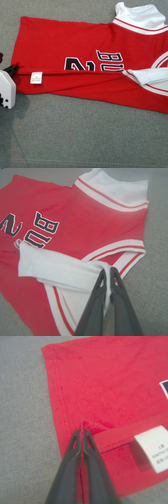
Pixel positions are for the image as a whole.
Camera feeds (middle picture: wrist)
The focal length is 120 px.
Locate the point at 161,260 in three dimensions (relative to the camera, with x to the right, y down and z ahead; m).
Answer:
(0.102, 0.012, 0.135)

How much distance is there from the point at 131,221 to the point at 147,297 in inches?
4.30

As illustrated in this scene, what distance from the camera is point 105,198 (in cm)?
19.6

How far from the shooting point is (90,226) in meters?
0.19

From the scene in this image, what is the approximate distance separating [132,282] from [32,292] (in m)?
0.13

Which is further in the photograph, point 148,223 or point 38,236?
point 38,236

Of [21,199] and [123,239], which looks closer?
[123,239]

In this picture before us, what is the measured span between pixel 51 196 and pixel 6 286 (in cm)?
19.4

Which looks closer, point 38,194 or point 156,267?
point 156,267

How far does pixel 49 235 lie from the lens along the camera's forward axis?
212mm

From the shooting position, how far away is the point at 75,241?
7.26 inches

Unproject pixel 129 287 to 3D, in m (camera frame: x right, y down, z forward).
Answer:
(0.054, 0.044, 0.133)

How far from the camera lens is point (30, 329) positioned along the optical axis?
0.495 ft

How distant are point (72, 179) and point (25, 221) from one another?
0.17m

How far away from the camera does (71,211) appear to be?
213 millimetres

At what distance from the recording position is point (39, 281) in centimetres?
16.0

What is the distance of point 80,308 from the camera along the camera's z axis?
13.1 centimetres
